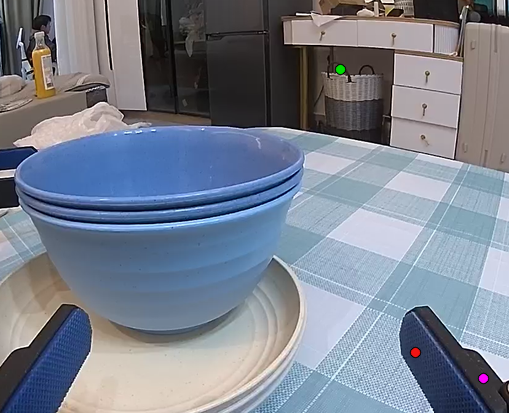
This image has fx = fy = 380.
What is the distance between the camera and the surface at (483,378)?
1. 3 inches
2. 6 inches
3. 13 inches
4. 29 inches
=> 1.
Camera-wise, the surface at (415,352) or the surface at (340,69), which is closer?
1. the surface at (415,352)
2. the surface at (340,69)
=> 1.
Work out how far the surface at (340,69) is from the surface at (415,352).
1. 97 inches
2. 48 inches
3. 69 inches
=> 1.
